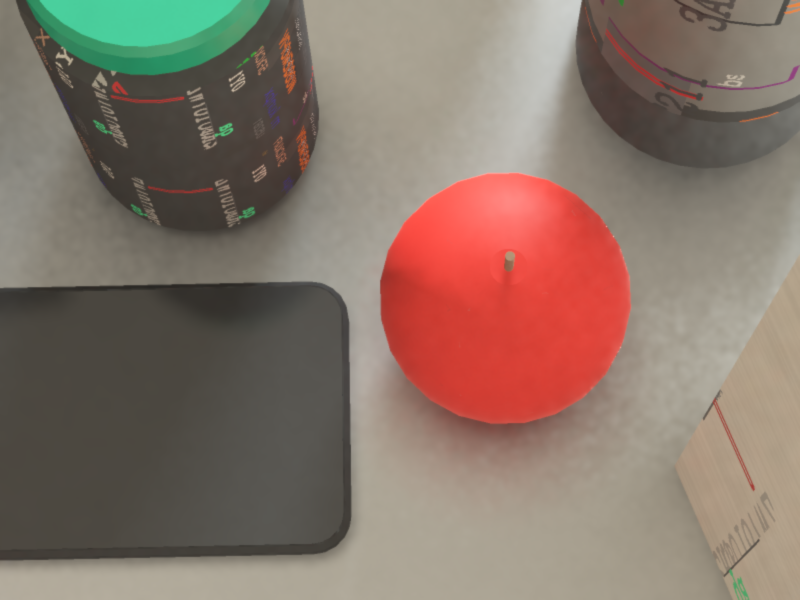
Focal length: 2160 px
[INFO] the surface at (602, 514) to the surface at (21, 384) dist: 7in.
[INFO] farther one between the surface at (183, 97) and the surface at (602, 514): The surface at (602, 514).
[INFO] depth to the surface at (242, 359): 24in.
